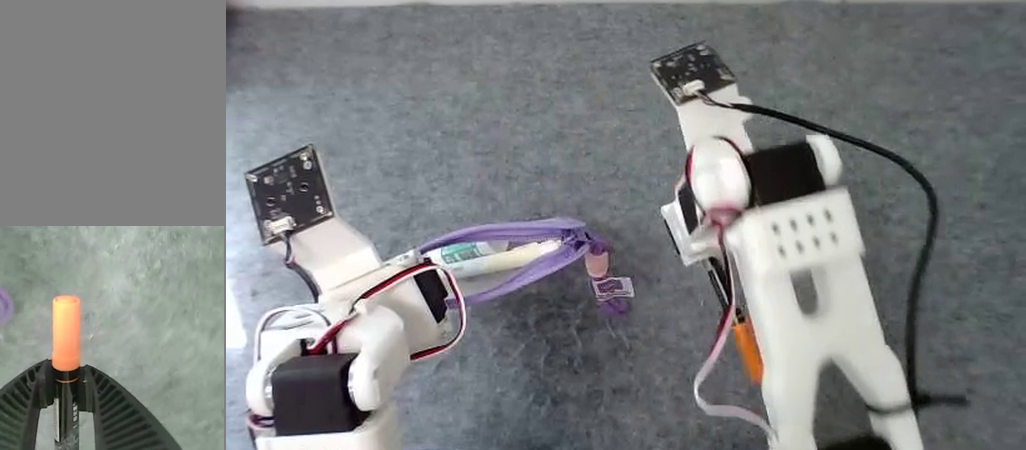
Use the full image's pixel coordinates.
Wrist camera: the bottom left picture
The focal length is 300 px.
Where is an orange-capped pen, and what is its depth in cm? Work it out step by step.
Position in the image: (66, 331)
Edges: (66, 371), (66, 295)
Apparent size = 371 − 295 = 76 px
Real size ≈ 3.2 cm
Distance = focal length × real size / apparent size = 300 × 3.2 / 76 = 12.6 cm
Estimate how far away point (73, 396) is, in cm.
13.0
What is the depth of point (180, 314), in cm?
25.3
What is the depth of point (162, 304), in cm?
25.1
